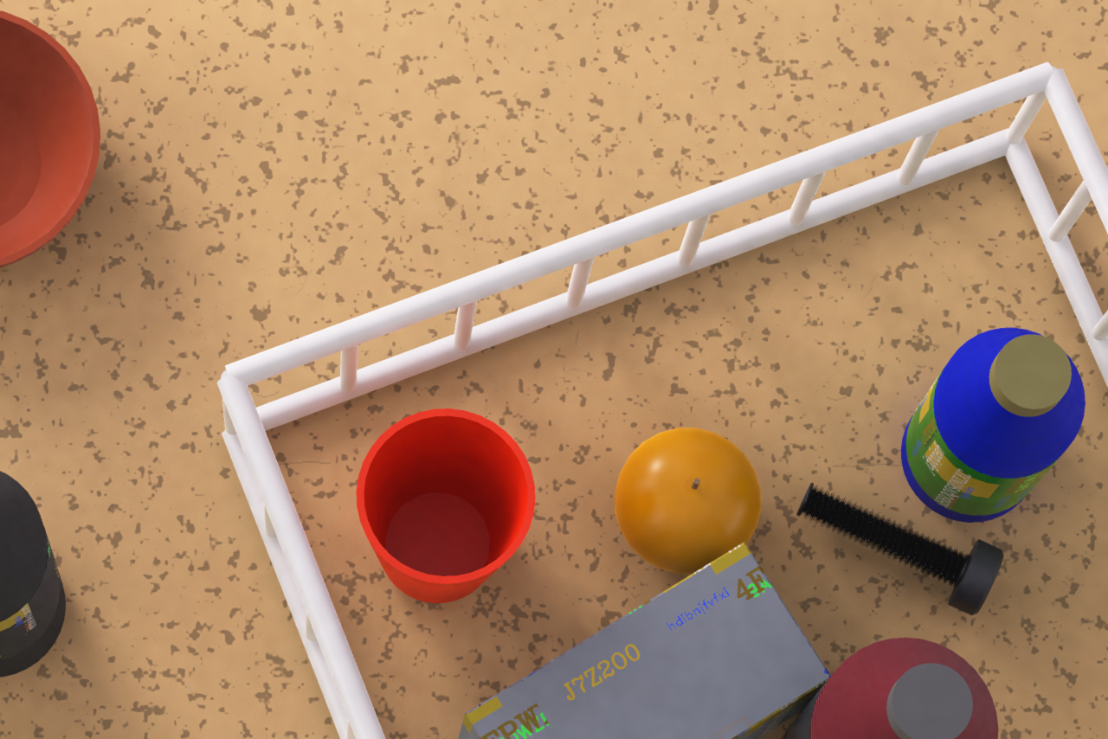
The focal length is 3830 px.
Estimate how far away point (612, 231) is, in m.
1.536
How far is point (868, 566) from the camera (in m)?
1.614
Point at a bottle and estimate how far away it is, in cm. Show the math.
Pixel: (992, 424)
Edges: (936, 380), (1048, 470)
Span in pixels = √((1048 - 936)² + (470 - 380)²) = 144 px
True span ≈ 5.7 cm
Distance from the camera = focal length × true span / span in pixels = 3830 × 5.7 / 144 = 151.6 cm
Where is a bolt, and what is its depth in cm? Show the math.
Pixel: (916, 549)
Edges: (803, 498), (992, 585)
Span in pixels = √((992 - 803)² + (585 - 498)²) = 208 px
True span ≈ 8.6 cm
Distance from the camera = focal length × true span / span in pixels = 3830 × 8.6 / 208 = 158.4 cm
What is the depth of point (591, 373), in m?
1.627
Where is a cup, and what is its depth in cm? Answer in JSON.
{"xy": [444, 502], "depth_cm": 160.5}
